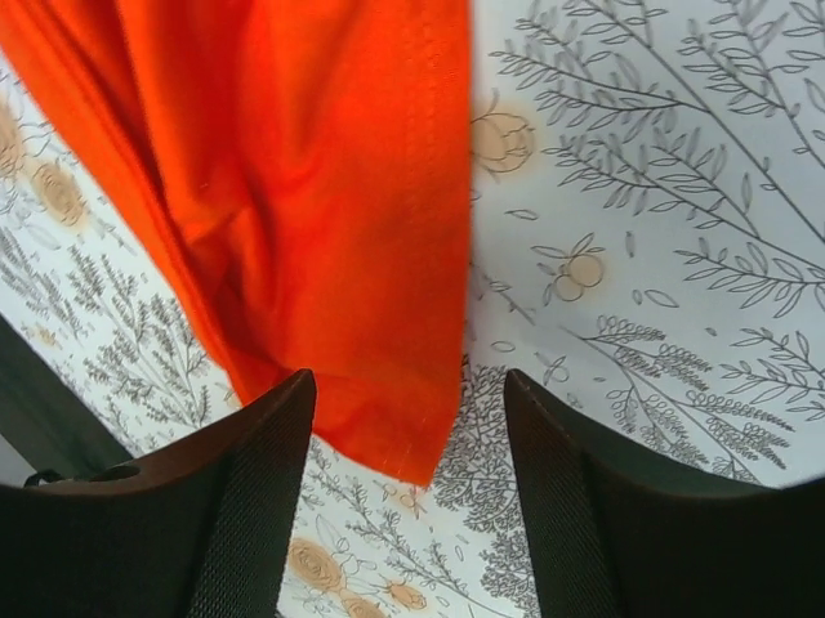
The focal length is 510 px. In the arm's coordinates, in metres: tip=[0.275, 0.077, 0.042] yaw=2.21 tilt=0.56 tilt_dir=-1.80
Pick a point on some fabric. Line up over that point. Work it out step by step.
Fabric: at (264, 138)
Going straight down, the gripper lands at: (435, 343)
Offset right in the image ≈ -0.061 m
Offset up in the image ≈ 0.063 m
Image right, in the arm's axes = (cos(yaw), sin(yaw)) = (cos(2.21), sin(2.21)) = (-0.597, 0.803)
Image up, in the arm's axes = (-sin(yaw), cos(yaw)) = (-0.803, -0.597)
Move = offset right × image right + offset up × image up = -0.061 × (-0.597, 0.803) + 0.063 × (-0.803, -0.597) = (-0.014, -0.087) m
Target = tip + move = (0.275, 0.077) + (-0.014, -0.087) = (0.261, -0.010) m
Length of the move = √((-0.014)² + (-0.087)²) = 0.088 m
Lined up already (within 0.02 m)? 0.088 ≥ 0.02, so no
